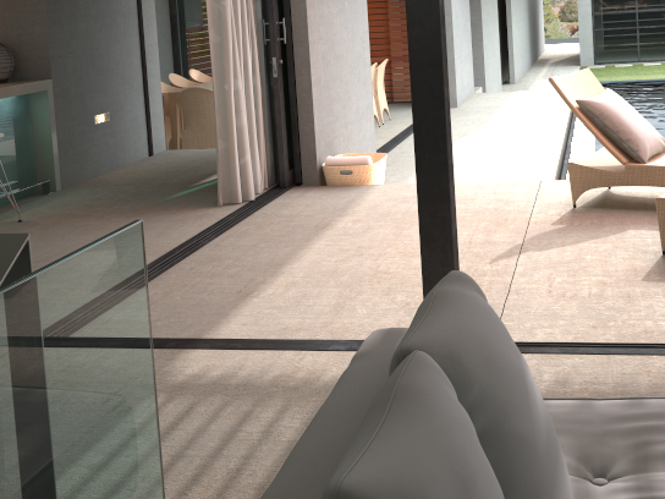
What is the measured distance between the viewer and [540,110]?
49.1ft

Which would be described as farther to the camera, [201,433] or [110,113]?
[110,113]

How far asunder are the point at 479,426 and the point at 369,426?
0.35 meters

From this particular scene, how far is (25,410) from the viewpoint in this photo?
5.43 feet

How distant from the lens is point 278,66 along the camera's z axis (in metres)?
7.95

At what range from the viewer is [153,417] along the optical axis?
2.11 meters

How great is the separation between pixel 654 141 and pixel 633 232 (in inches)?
39.0

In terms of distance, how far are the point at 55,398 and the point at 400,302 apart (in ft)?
11.0

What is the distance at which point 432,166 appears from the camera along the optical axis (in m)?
3.94

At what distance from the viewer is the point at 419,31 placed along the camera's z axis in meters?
3.83

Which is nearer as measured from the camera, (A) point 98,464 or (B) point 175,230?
(A) point 98,464

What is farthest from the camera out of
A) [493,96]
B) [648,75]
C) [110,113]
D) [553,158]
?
[648,75]

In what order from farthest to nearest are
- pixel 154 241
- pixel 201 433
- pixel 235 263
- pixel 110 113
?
pixel 110 113, pixel 154 241, pixel 235 263, pixel 201 433

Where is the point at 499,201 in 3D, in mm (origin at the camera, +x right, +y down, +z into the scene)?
(1111, -322, 7213)

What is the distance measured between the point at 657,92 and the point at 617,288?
12302 mm

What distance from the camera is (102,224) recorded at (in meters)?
7.24

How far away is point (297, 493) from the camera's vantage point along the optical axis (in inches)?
56.0

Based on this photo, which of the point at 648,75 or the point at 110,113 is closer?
the point at 110,113

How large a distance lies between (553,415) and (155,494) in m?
0.93

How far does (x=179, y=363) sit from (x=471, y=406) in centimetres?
283

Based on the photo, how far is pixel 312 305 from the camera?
5.09 m

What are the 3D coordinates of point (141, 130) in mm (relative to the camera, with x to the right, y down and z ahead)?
(-1827, -1134, 10278)

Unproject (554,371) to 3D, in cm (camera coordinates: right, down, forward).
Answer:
(79, 43, 397)
